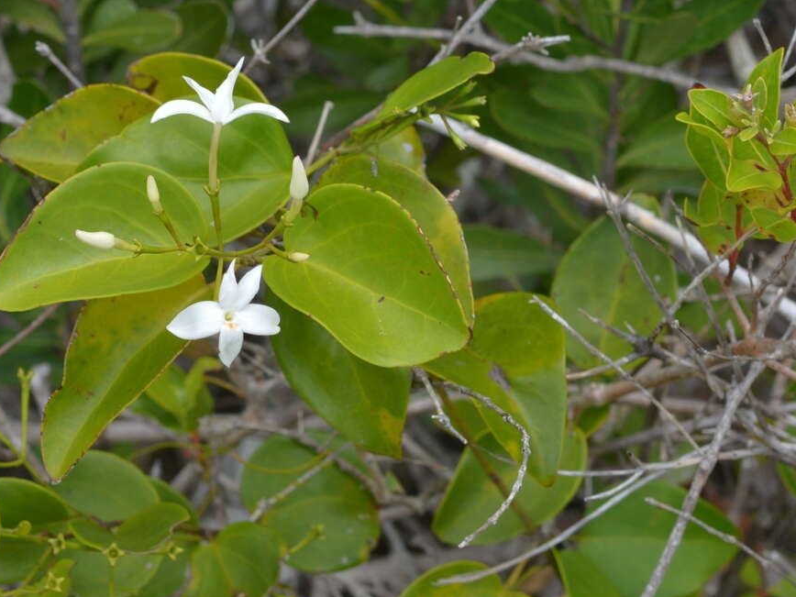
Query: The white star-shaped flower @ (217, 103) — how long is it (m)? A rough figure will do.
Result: 0.03 metres
